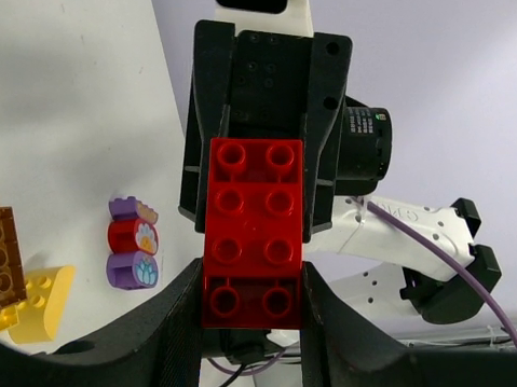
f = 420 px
The true width of the red lego near (254,222) is 3 centimetres.
The maximum extent of the red lego near (254,222) is roughly 6 centimetres.
The camera sees the red lego near (254,222) at a depth of 13 centimetres.
